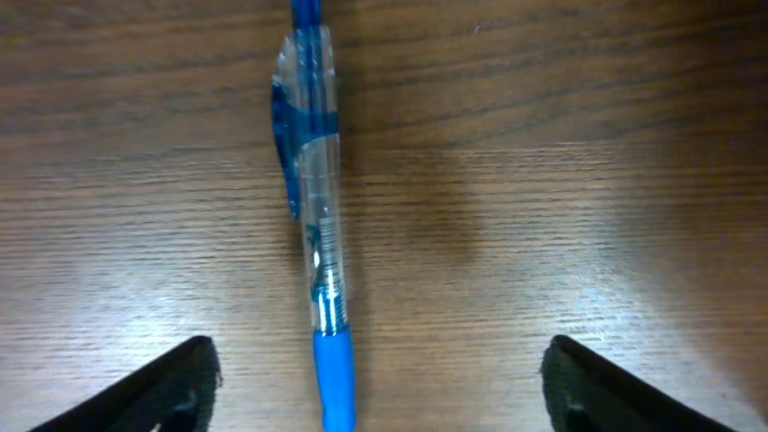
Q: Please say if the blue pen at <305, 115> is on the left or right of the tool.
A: left
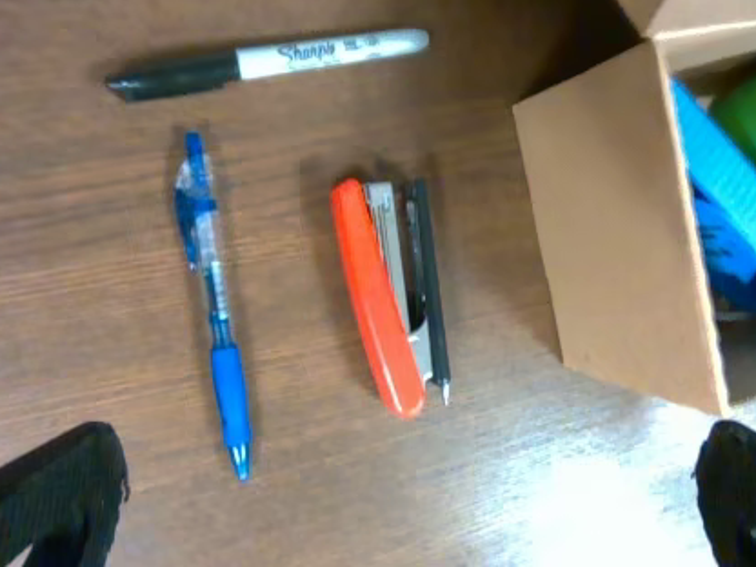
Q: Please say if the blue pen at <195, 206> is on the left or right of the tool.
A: left
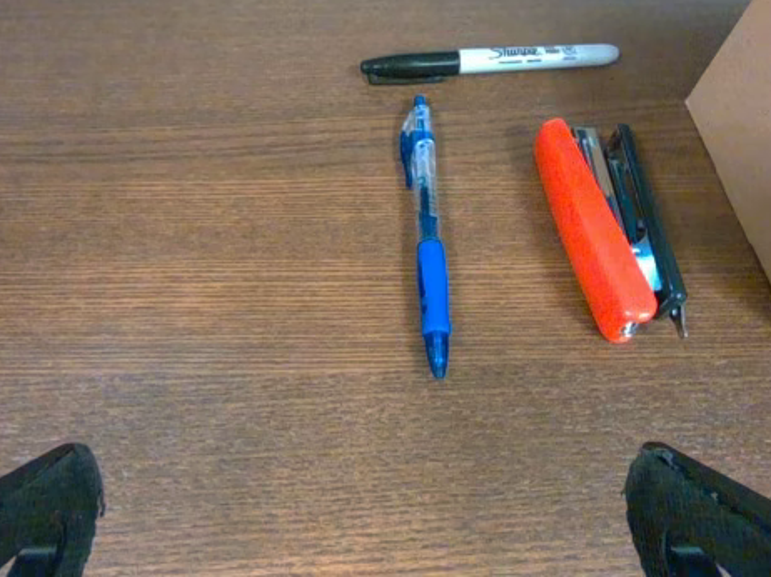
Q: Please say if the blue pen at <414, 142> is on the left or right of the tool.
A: right
